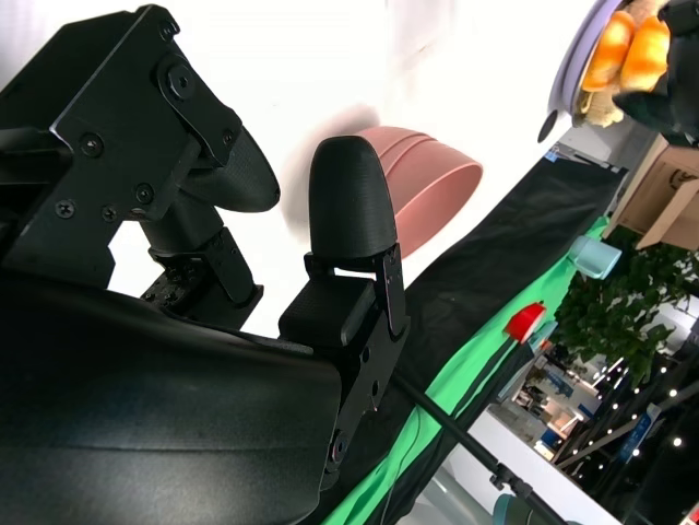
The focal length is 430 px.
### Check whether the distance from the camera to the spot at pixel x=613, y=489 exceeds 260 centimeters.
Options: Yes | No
Yes

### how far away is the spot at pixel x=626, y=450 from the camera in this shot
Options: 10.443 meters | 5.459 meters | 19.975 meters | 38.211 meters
5.459 meters

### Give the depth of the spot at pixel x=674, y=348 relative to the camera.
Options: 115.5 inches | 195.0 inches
195.0 inches

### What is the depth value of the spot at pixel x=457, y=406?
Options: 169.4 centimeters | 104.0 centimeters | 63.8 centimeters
104.0 centimeters

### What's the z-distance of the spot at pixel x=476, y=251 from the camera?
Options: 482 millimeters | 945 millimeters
945 millimeters

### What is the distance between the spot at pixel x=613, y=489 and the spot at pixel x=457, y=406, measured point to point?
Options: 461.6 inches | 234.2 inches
234.2 inches

